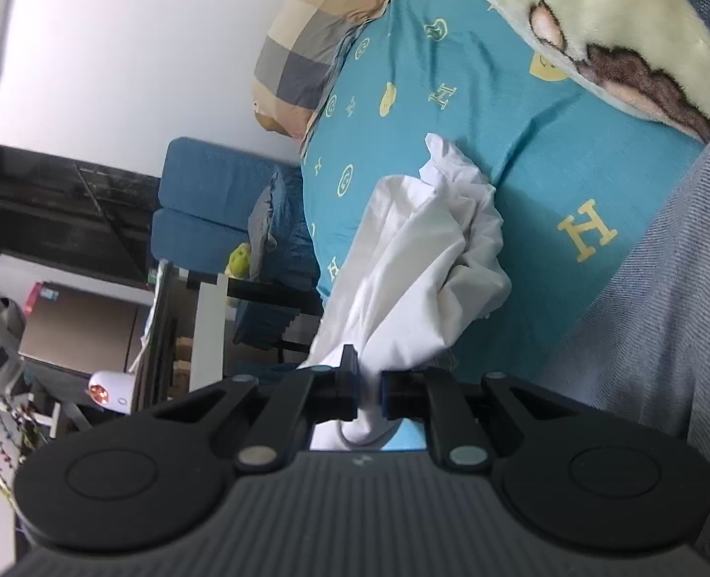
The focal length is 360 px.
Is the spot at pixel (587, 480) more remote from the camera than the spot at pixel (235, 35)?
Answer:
No.
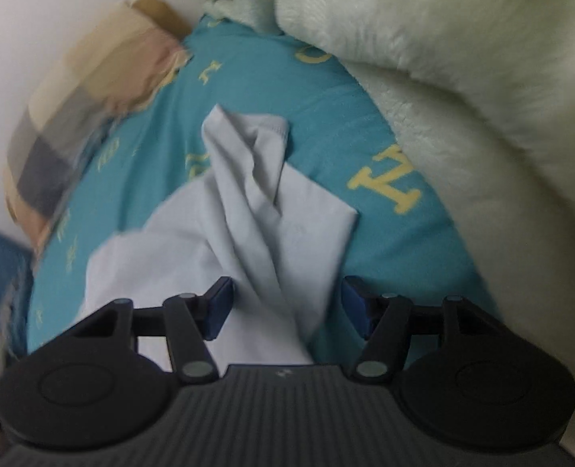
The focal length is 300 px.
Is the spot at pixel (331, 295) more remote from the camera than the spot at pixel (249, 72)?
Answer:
No.
